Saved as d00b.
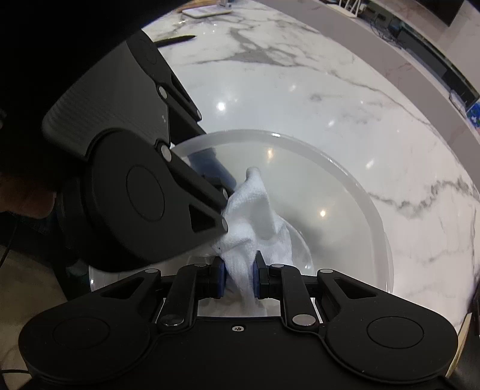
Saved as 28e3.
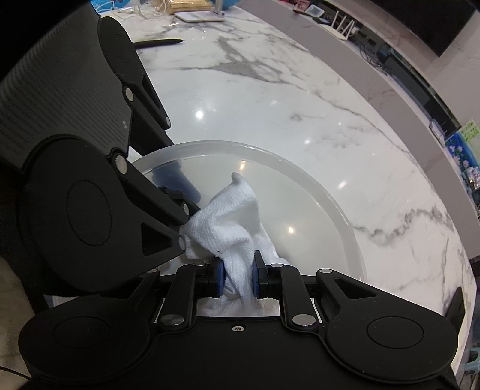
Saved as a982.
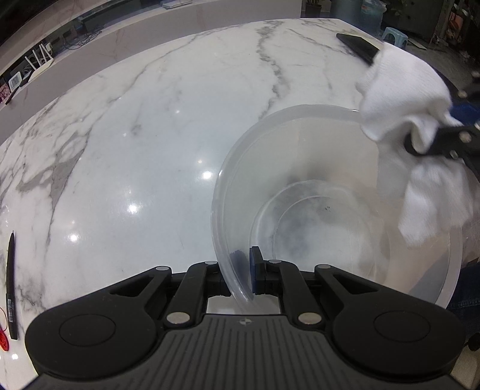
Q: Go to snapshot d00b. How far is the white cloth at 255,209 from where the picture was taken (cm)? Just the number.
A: 12.9
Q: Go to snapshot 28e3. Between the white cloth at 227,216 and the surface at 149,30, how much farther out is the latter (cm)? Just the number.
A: 18.1
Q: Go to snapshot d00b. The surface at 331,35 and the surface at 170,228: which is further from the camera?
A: surface at 331,35
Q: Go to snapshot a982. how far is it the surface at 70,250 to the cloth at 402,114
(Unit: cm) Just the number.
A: 27.9
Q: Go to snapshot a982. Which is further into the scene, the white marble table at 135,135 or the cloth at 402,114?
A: white marble table
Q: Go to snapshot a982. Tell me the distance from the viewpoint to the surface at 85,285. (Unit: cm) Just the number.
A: 15.3
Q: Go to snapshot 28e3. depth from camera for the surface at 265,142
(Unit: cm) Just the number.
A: 23.9
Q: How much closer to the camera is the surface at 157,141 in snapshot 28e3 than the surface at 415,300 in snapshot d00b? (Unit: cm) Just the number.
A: 5.7
